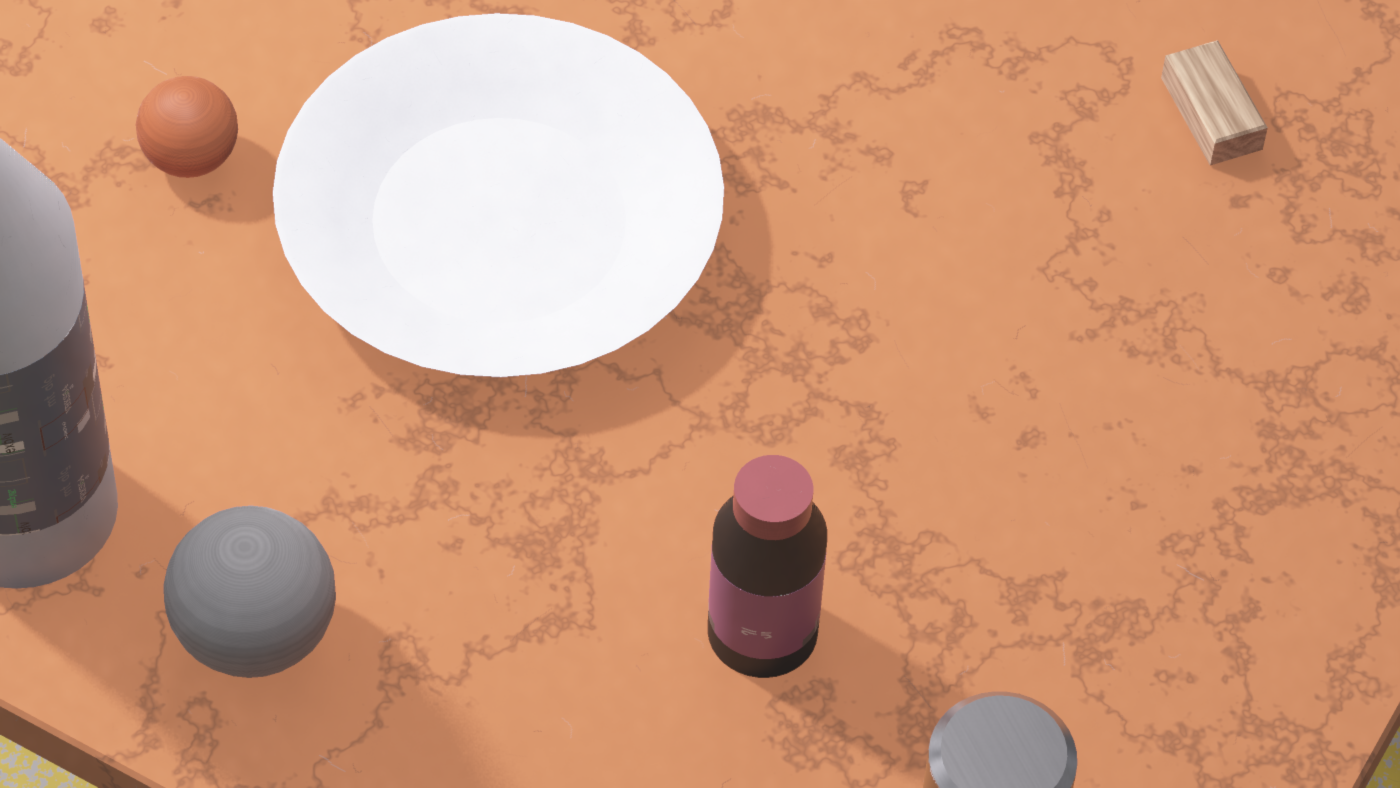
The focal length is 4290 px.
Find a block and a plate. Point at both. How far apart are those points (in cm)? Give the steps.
Block: pixel (1214, 102), depth ≈ 183.1 cm
Plate: pixel (498, 195), depth ≈ 181.0 cm
Offset in the image plane ≈ 30.8 cm
Depth offset = 183.1 − 181.0 = 2.1 cm
Straight-line distance = √(offset in the image plane² + depth offset²) = √(30.8² + 2.1²) = 30.9 cm
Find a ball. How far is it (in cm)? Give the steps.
Location: (187, 126)
Edge pixels: (136, 127), (237, 127)
Span in the image = 237 − 136 = 101 px
Physical span ≈ 4.2 cm
Depth = focal length × physical span / span in the image = 4290 × 4.2 / 101 = 178.4 cm
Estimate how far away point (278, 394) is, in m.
1.756
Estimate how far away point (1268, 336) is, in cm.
178.6
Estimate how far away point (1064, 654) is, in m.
1.698
